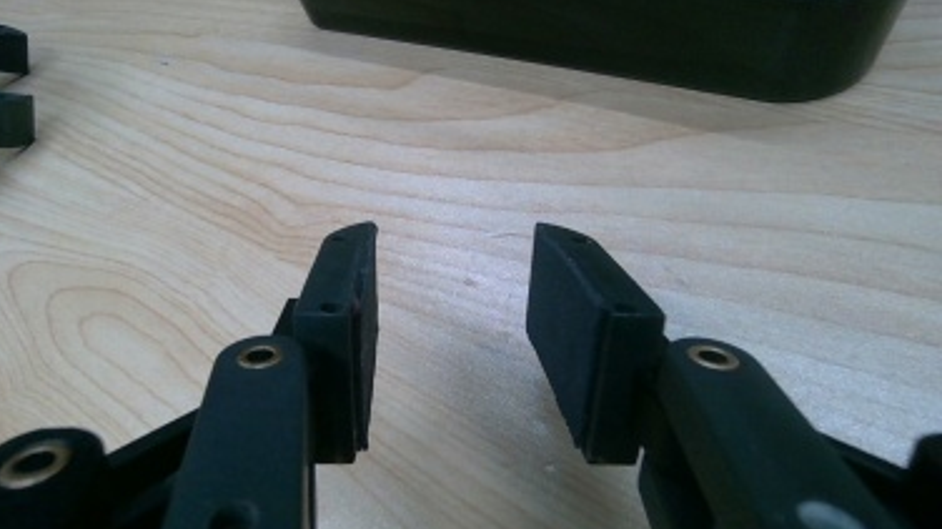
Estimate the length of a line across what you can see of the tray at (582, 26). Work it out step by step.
Actual size ≈ 18.1 cm
Opposite edges: (316, 26), (893, 26)
Size in pixels = 893 - 316 = 577 px
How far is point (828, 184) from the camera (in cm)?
12.1
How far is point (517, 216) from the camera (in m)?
0.142
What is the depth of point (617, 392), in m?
0.075
